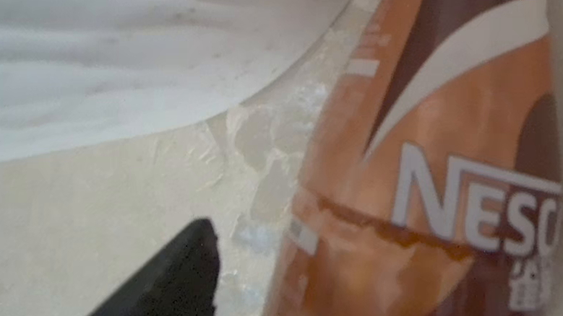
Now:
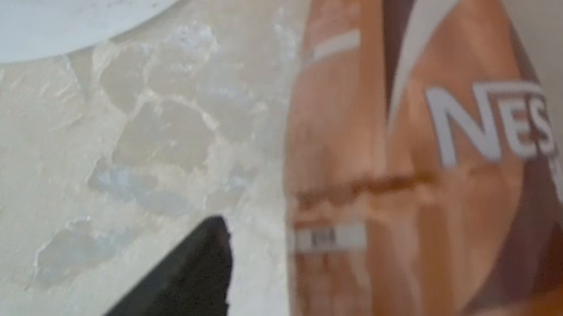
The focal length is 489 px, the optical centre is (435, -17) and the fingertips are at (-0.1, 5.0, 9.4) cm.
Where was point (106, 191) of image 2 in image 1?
[248, 246]
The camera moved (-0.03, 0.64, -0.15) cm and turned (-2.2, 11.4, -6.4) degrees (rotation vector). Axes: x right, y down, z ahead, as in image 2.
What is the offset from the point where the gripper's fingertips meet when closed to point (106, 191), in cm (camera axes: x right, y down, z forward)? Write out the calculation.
Match in image 1: (248, 246)
Lens distortion: small, but non-square pixels can throw off triangulation
Estimated depth ≈ 14.2 cm
Right of the camera ≈ -9.6 cm
Down from the camera ≈ 5.7 cm
Offset = (right, down, depth) - fingertips = (-9.6, 5.7, 14.2) - (-0.1, 5.0, 9.4) = (-9.5, 0.7, 4.8) cm
Would the fingertips close on that exact spot? no
